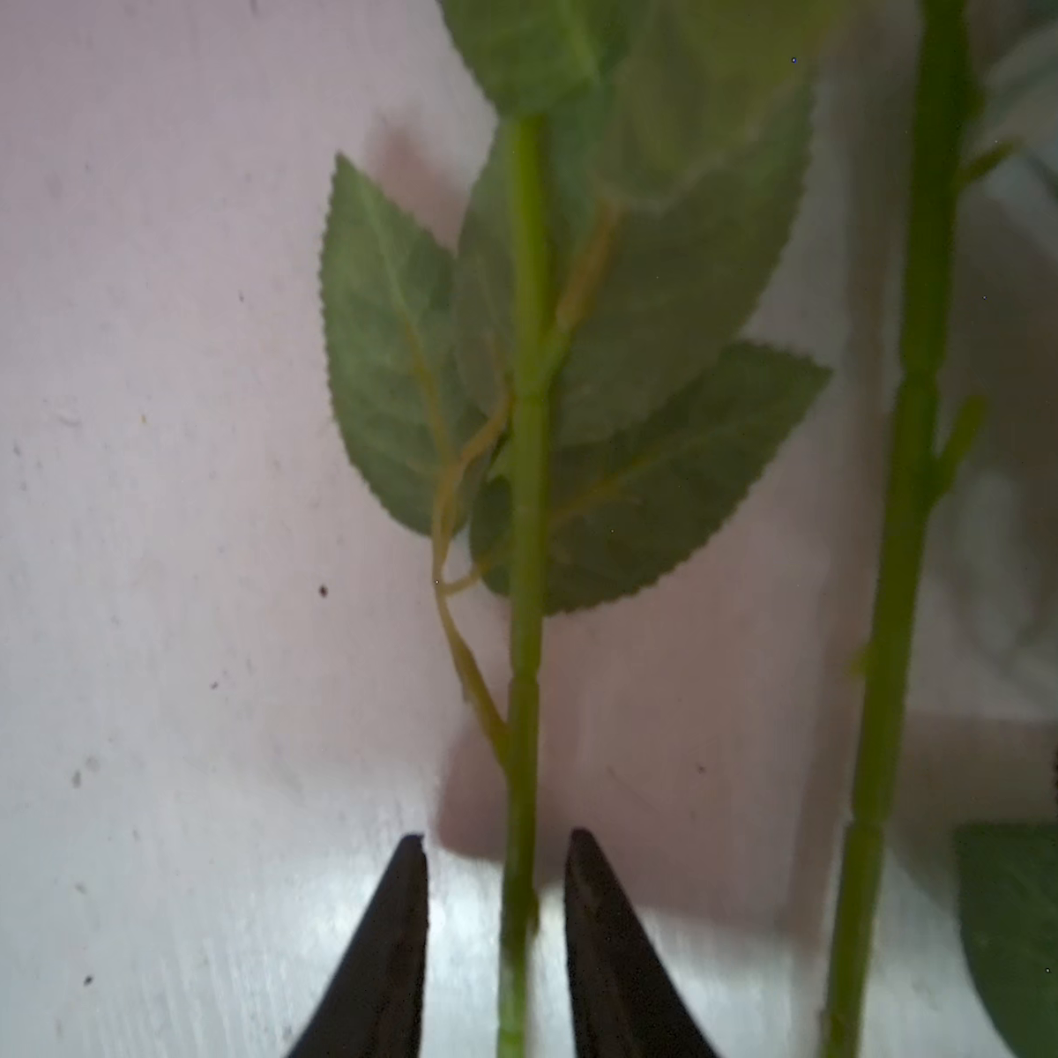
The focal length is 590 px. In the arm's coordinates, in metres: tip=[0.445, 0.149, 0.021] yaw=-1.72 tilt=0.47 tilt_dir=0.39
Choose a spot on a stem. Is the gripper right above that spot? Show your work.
Stem: at (945, 75)
Going straight down, the gripper lands at: (488, 840)
Error right in the image ≈ 0.059 m
Error up in the image ≈ 0.103 m
Image right, in the arm's axes = (cos(yaw), sin(yaw)) = (cos(-1.72), sin(-1.72)) = (-0.149, -0.989)
Image up, in the arm's axes = (-sin(yaw), cos(yaw)) = (0.989, -0.149)
Move = error right × image right + error up × image up = 0.059 × (-0.149, -0.989) + 0.103 × (0.989, -0.149) = (0.093, -0.074) m
New position = tip + move = (0.445, 0.149) + (0.093, -0.074) = (0.538, 0.075) m
Length of the move = √(0.093² + (-0.074)²) = 0.119 m
Lined up (within 0.02 m)? 0.119 ≥ 0.02, so no
